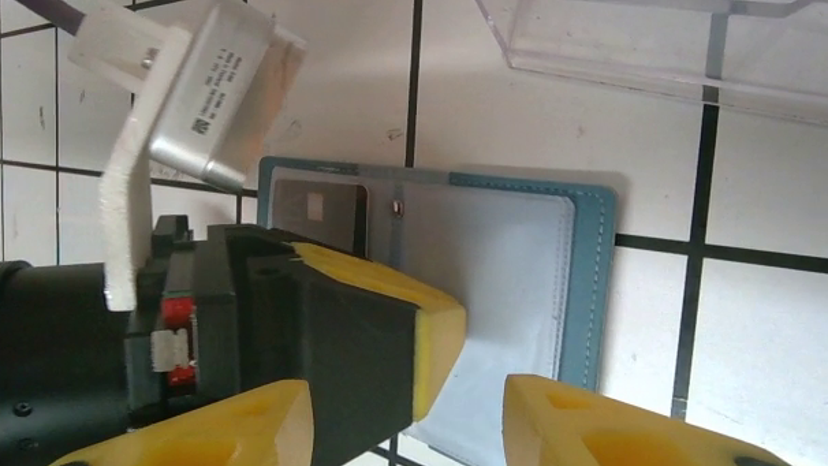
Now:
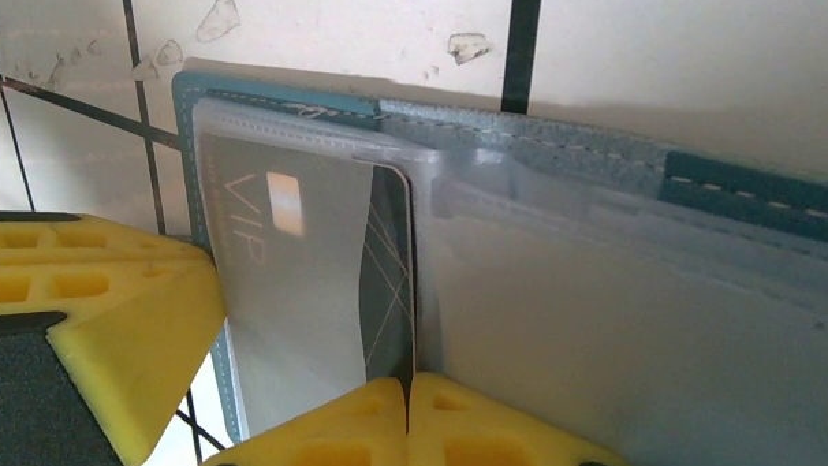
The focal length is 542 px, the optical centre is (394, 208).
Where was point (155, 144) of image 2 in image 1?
[243, 198]
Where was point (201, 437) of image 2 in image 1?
hidden
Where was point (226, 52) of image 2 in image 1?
[293, 146]
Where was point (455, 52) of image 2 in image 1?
[390, 136]
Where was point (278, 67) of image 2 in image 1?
[318, 150]
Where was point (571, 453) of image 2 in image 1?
on the gripper
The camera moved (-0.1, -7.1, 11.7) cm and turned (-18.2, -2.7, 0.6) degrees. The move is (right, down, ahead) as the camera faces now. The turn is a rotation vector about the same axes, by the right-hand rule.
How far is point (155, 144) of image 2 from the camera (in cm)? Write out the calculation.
Match in image 1: (243, 198)
Lens distortion: small
Without the rotation = (243, 198) rotated by (18.2, 2.7, -0.6) degrees = (261, 21)
Shift in y = 21 − 144 = -123 px
Pixels from centre = 21 − 208 = -187 px
Depth = (focal length × move down − pixels from centre × move ahead) / shift = (542 × (-7.1) − (-187) × 11.7) / (-123) = (-3848.2 − (-2187.9)) / (-123) = -1660.3 / (-123) = 13.5 cm
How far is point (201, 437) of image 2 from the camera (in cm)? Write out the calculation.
Match in image 1: hidden, so can't triangulate
Depth by eye ≈ 17.9 cm
